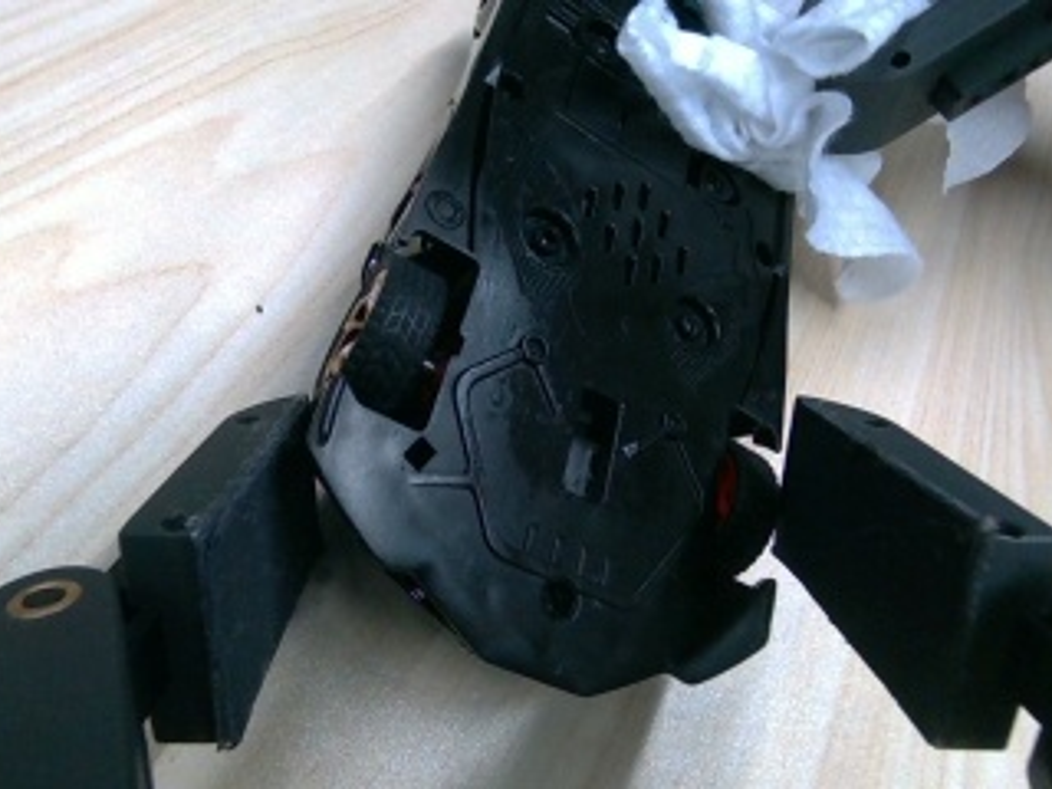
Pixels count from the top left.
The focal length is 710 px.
Which sits in front relative to the camera, the white wipe located at (731,80) or the wheel located at (386,369)?
Answer: The wheel.
Report the longest visible dimension of the wheel located at (386,369).
Answer: 17 mm.
What's the as-the-crow-flies distance from the white wipe located at (731,80) to the wheel located at (386,369)?
Answer: 76 mm.
